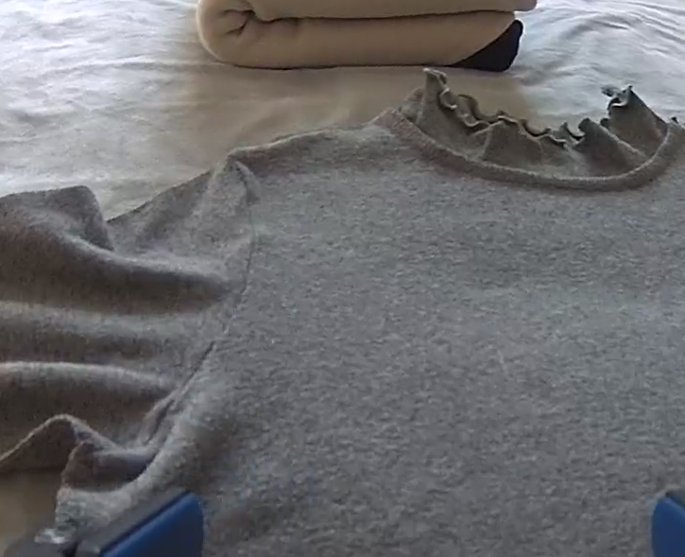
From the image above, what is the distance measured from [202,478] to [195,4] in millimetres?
396

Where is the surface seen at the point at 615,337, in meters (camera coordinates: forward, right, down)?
(0.222, 0.090, 0.019)

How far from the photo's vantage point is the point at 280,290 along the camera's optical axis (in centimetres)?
23.3

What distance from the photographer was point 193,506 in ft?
0.433

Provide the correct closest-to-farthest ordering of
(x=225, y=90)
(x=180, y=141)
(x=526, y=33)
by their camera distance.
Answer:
1. (x=180, y=141)
2. (x=225, y=90)
3. (x=526, y=33)

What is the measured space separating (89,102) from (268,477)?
0.785ft

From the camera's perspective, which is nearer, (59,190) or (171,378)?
(171,378)

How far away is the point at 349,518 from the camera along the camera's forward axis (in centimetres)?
16.9

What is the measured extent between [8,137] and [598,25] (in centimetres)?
39.8

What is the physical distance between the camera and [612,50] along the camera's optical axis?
0.436 meters

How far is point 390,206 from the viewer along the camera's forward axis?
0.273m

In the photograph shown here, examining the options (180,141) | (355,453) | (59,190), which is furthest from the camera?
(180,141)

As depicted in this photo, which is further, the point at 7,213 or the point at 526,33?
the point at 526,33

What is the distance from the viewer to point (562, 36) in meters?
0.447

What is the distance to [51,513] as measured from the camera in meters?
0.165

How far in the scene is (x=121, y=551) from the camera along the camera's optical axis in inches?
4.04

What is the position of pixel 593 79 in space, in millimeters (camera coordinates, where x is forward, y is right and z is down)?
(399, 149, -122)

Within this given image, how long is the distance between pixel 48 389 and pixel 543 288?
0.544 feet

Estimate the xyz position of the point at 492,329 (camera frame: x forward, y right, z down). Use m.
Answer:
(0.223, 0.048, 0.016)

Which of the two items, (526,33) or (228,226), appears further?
(526,33)

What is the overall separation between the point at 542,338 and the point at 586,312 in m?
0.025

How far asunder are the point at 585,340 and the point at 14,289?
0.192 meters

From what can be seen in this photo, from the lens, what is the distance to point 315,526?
16.8 centimetres
